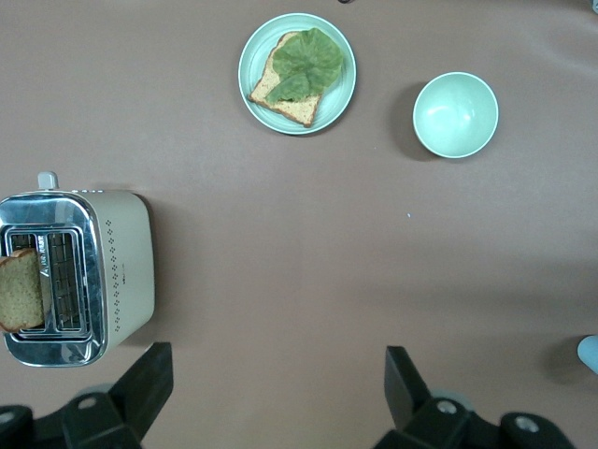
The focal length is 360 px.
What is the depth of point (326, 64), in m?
0.60
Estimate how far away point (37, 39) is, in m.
0.64
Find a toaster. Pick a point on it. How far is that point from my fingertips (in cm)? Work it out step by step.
Where the fingertips would meet: at (279, 365), depth ≈ 16.4 cm
Toaster: at (90, 236), depth ≈ 49.0 cm
Ahead = object depth − fingertip depth = 49.0 − 16.4 = 32.6 cm
Right of the fingertips ≈ -27.8 cm
Down from the fingertips ≈ -5.2 cm
Total distance = √(ahead² + right² + down²) = √(32.6² + (-27.8)² + (-5.2)²) = 43.2 cm
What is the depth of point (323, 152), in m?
0.64
